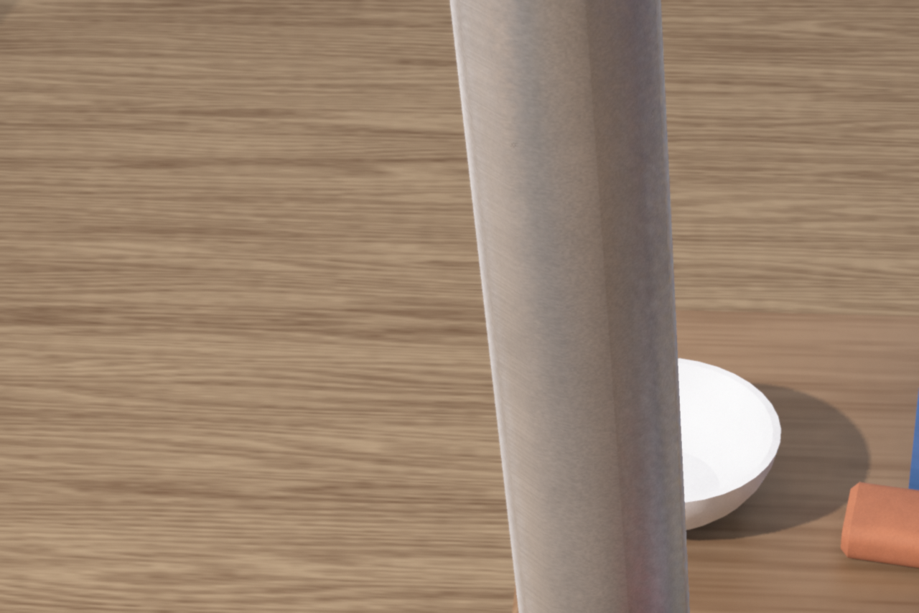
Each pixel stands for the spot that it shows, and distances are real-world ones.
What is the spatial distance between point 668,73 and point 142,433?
2.630 feet

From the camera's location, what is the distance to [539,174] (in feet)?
1.704

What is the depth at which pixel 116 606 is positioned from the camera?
6.295ft

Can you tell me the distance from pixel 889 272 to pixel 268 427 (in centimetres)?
61.7

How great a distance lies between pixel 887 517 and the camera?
89.5cm

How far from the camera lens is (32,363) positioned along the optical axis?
2.196 metres

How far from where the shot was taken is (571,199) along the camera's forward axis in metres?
0.523

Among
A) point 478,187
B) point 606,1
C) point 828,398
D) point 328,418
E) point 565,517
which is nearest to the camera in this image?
point 606,1

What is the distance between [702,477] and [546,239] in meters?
0.421

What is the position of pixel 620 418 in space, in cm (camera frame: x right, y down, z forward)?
(3.8, 2.6, 56.5)

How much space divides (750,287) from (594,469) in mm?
1712

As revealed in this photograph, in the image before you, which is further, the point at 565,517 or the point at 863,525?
the point at 863,525

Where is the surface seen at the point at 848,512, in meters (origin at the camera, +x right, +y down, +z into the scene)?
(0.146, 0.077, 0.901)

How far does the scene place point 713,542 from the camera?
91.0cm

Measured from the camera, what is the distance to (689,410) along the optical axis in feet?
3.128

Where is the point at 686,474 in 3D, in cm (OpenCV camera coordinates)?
(8.8, 6.6, 93.8)

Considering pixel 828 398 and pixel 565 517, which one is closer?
pixel 565 517

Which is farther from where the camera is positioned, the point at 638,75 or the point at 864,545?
the point at 864,545

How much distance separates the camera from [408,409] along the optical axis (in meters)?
2.124

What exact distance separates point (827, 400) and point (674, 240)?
1362mm

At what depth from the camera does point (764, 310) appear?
223.5 cm

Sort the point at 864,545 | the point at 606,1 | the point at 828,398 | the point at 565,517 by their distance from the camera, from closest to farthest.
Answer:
the point at 606,1 < the point at 565,517 < the point at 864,545 < the point at 828,398

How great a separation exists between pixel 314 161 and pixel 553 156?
197.3 cm
